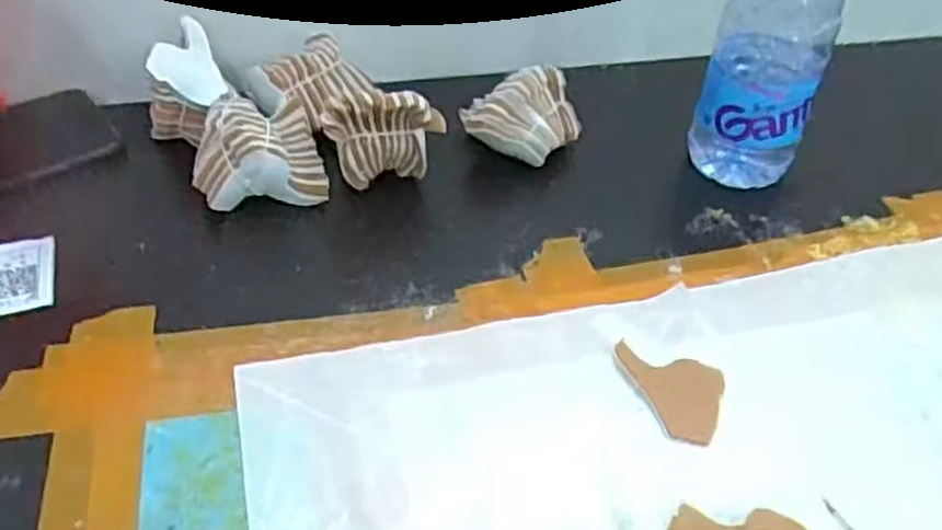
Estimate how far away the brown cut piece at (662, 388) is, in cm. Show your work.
Endpoints: (614, 358), (725, 388)
Physical size: about 5.9 cm
Apparent size = sqrt((725 - 614)^2 + (388 - 358)^2) = 115 px
Focal length: about 820 px
Distance from the camera = focal length * physical size / apparent size = 820 * 5.9 / 115 = 42.1 cm
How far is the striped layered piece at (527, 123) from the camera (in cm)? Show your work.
Endpoints: (467, 134), (561, 70)
Physical size: about 7.9 cm
Apparent size = sqrt((561 - 467)^2 + (134 - 70)^2) = 114 px
Distance from the camera = focal length * physical size / apparent size = 820 * 7.9 / 114 = 56.8 cm
